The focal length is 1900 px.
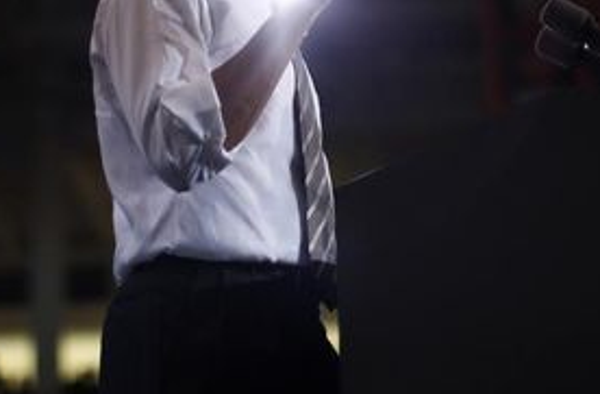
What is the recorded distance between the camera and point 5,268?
830 inches

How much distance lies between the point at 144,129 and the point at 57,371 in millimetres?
12813

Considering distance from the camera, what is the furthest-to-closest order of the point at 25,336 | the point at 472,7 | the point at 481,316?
the point at 25,336 > the point at 472,7 > the point at 481,316

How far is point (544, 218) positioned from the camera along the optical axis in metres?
2.19

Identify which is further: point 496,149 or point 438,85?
point 438,85

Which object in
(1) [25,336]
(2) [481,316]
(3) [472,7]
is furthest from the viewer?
(1) [25,336]

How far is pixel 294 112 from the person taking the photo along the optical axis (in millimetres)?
2519

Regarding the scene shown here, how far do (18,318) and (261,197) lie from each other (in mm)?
19045

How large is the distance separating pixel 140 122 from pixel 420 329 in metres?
0.41

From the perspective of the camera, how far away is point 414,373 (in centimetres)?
221

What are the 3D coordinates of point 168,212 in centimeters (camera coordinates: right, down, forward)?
(-16, 2, 235)

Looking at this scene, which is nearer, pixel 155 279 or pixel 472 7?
pixel 155 279

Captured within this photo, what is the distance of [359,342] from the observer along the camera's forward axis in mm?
2235

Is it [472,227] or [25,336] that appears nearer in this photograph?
[472,227]

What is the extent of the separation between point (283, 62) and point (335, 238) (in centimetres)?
23

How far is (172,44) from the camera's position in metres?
2.31

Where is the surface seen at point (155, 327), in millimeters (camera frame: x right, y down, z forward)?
(-176, 158, 2329)

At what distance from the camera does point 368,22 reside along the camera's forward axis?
617 inches

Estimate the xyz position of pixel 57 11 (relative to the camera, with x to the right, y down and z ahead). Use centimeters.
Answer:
(-200, -152, 1566)

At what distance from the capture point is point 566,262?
2.19m

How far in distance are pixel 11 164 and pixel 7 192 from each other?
3106 mm

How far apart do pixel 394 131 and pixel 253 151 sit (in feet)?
48.5

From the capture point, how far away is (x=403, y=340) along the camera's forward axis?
7.30 feet
